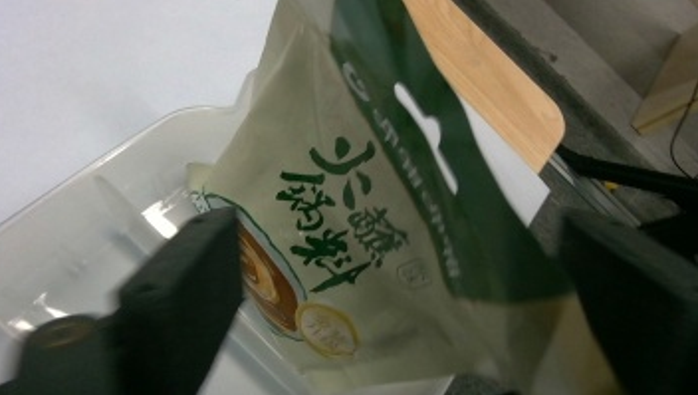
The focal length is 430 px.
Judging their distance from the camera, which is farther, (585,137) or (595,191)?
(585,137)

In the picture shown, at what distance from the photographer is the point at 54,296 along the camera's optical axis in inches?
7.51

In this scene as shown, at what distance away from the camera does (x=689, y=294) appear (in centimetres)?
6.2

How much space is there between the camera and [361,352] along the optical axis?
161 millimetres

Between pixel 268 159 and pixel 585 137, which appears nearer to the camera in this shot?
pixel 268 159

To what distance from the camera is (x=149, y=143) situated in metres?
0.180

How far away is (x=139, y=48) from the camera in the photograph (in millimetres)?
240

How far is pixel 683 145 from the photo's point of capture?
127.8 centimetres

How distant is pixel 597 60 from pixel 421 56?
5.030ft

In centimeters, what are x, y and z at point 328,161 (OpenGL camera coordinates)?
(-0.7, 1.2, -14.1)

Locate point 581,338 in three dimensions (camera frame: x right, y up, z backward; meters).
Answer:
(0.035, -0.021, -0.064)

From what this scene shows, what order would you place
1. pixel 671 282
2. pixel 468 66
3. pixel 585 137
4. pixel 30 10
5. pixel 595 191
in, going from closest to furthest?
pixel 671 282 < pixel 30 10 < pixel 468 66 < pixel 595 191 < pixel 585 137

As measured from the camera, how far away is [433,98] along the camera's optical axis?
3.26 inches

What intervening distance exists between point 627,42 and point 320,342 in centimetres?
166.9

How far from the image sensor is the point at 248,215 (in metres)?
0.166

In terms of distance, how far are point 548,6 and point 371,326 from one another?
1.492m

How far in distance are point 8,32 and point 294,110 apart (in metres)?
0.181

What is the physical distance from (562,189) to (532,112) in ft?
2.888

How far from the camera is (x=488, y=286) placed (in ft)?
0.300

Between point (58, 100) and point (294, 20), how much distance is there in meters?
0.157

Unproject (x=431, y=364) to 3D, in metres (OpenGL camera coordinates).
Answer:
(0.027, -0.055, -0.141)

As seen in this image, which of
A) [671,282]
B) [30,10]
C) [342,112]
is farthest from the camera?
[30,10]
